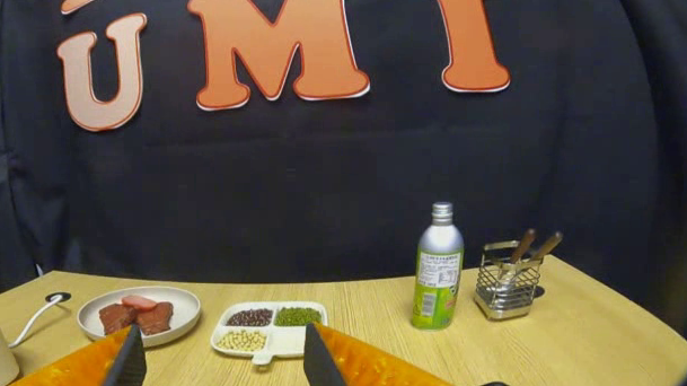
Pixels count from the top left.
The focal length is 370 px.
[INFO] the bottle at (438,266) depth value: 446 millimeters
[INFO] camera depth of the spot at pixel (476,224): 744 millimeters
[INFO] measured depth of the spot at pixel (507,108): 709 millimeters
[INFO] lens-to-spot at pixel (530,224) distance: 741 millimeters
[INFO] the spot at pixel (104,7) depth from viewpoint: 714 millimeters
